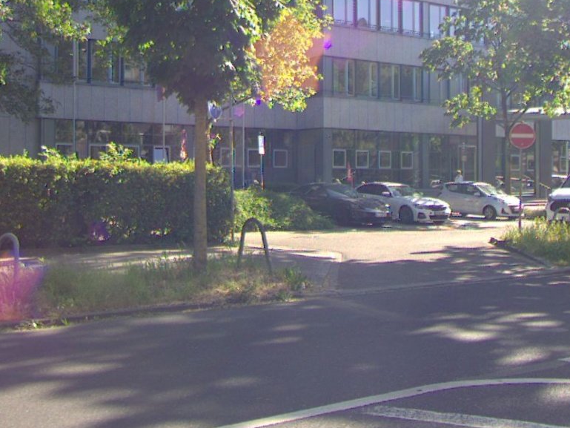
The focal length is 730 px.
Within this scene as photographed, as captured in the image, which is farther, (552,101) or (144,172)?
(552,101)

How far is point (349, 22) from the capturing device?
4069 centimetres

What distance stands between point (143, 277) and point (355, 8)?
35.0m

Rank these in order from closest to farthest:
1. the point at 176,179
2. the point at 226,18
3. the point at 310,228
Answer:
the point at 226,18 → the point at 176,179 → the point at 310,228

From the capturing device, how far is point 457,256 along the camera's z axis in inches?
553

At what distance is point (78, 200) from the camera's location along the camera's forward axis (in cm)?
1321

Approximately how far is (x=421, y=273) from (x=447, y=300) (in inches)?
102

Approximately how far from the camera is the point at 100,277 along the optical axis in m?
8.82

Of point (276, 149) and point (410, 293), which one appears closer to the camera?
point (410, 293)

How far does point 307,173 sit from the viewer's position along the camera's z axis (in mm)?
40693

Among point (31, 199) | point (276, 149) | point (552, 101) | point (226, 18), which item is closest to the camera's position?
point (226, 18)

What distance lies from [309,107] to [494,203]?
12479 mm

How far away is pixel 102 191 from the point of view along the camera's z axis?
13382mm

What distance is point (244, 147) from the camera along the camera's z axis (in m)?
39.7

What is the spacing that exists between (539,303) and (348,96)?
32579mm

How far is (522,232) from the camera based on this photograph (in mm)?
16393

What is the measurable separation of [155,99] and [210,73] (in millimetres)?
27319

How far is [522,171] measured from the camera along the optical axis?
1999 inches

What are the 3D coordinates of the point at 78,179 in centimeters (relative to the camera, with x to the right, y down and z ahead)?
(-386, -61, 1328)

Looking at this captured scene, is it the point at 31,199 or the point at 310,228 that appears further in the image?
the point at 310,228

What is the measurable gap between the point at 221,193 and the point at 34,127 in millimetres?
20481

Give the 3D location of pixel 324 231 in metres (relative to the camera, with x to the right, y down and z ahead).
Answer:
(0.98, 0.42, 19.84)

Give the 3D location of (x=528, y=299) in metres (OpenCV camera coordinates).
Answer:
(2.81, 0.94, 9.17)
